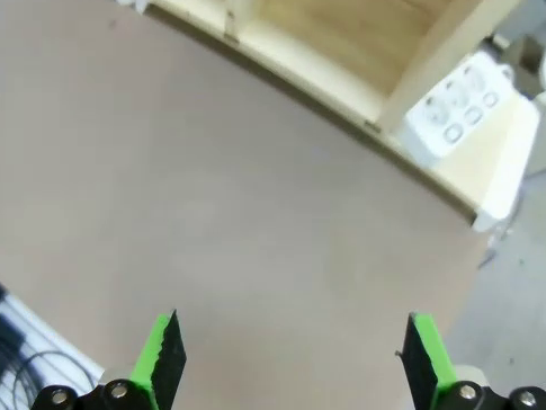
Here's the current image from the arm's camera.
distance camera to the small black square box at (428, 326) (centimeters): small black square box not visible
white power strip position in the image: (463, 99)
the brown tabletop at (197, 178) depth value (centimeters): 47.2
